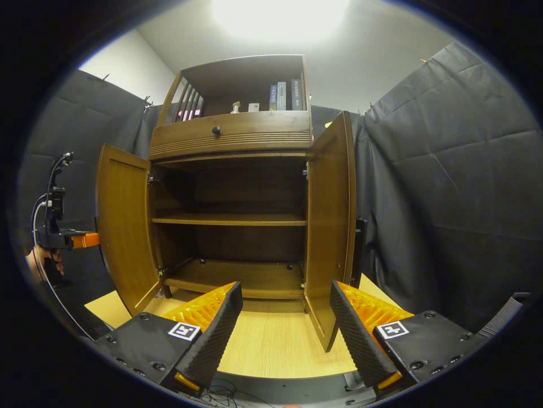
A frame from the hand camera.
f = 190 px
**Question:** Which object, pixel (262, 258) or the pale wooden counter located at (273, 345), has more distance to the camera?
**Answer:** pixel (262, 258)

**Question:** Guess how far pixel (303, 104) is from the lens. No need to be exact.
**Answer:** 574 millimetres

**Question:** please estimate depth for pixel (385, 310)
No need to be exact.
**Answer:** 77 millimetres

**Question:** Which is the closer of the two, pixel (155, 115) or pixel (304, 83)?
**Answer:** pixel (304, 83)

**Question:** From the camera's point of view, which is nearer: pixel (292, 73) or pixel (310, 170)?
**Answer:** pixel (310, 170)

